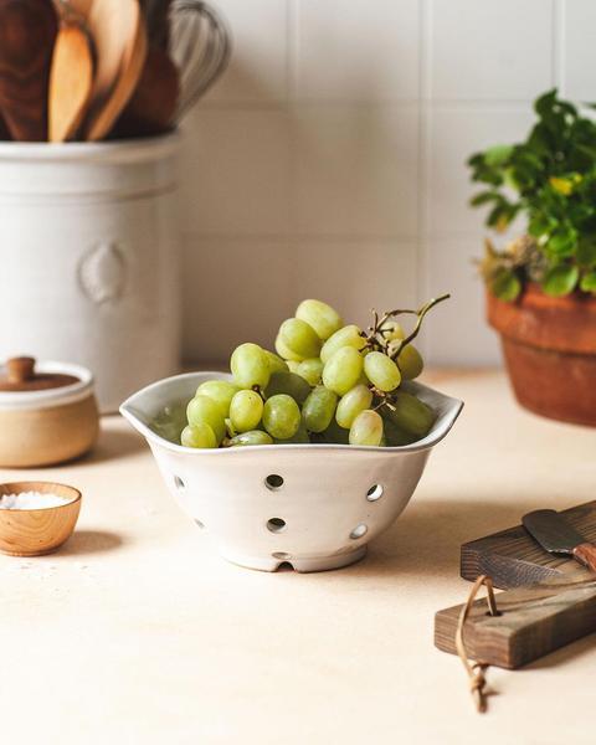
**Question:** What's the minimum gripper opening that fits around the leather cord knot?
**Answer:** About 0.020 meters.

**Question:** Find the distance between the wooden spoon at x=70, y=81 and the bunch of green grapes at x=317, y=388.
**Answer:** About 0.390 meters.

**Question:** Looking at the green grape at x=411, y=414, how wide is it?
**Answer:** About 0.019 meters.

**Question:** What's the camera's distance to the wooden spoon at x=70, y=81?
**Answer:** About 1.391 meters.

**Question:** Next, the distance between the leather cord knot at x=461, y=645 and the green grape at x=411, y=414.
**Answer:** About 0.155 meters.

